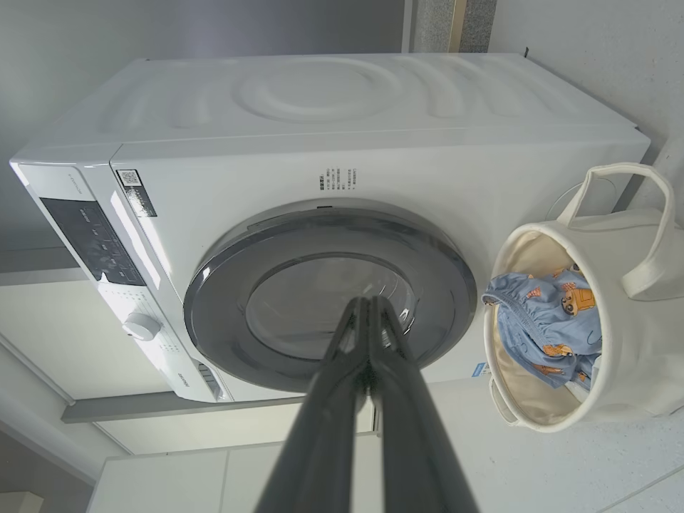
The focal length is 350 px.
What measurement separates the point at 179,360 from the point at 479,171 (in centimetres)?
65.6

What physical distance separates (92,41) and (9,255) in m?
1.155

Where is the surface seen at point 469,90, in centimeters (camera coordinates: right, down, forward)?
(21.7, -28.5, 58.1)

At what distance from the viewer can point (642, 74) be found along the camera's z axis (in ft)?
1.581

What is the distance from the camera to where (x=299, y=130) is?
0.462m

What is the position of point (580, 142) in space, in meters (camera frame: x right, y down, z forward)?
(0.319, -0.154, 0.442)

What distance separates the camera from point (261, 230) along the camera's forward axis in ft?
1.501

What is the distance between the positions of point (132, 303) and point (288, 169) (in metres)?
0.374

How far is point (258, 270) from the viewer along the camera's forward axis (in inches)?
20.57

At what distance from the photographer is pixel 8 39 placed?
3.677 feet

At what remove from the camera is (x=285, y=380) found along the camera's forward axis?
73.0 cm

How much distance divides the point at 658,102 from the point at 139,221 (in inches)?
29.46

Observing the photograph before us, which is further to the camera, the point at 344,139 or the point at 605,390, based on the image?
the point at 344,139

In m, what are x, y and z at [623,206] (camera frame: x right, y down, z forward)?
(0.449, -0.081, 0.521)

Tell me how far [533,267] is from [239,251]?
1.481 feet

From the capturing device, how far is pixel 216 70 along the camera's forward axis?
0.671 meters

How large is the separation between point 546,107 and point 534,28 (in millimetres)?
349

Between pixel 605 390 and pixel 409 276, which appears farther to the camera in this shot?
pixel 409 276

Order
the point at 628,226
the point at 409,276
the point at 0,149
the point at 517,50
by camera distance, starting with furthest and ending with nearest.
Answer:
the point at 0,149 → the point at 517,50 → the point at 409,276 → the point at 628,226

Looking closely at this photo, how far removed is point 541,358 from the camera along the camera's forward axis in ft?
1.532

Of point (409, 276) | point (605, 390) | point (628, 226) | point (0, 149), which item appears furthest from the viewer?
point (0, 149)

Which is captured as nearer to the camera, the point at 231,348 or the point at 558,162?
the point at 558,162

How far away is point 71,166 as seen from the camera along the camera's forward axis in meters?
0.430
